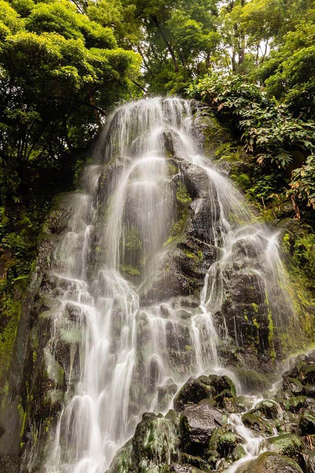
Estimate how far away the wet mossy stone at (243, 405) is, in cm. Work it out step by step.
Opposite edges: (241, 395), (241, 412)
Real size ≈ 27.6 cm
Apparent size = 412 - 395 = 17 px
Focal length ≈ 290 px
Depth = focal length · real size / apparent size = 290 · 27.6 / 17 = 470.8 cm
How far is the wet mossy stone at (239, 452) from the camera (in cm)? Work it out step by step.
Opposite edges: (231, 457), (244, 450)
Real size ≈ 19.6 cm
Apparent size = √((244 - 231)² + (457 - 450)²) = 15 px
Depth = focal length · real size / apparent size = 290 · 19.6 / 15 = 378.9 cm
